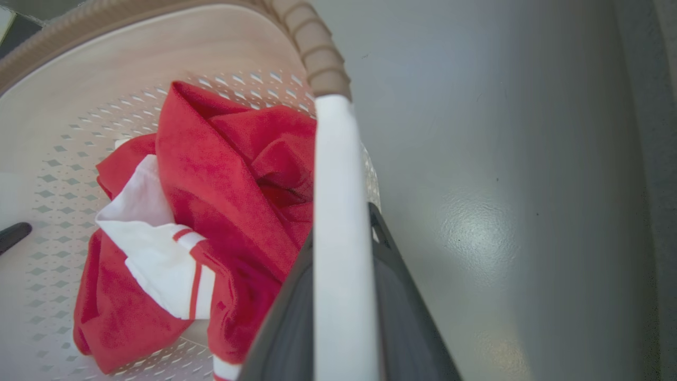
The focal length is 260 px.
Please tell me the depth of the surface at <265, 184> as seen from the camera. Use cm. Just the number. 16.0
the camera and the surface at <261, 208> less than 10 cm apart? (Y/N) N
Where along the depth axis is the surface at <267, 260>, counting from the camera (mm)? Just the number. 134
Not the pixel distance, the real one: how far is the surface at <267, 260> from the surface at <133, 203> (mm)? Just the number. 107
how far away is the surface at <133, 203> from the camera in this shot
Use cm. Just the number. 16.7
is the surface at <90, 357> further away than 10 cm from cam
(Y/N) Y
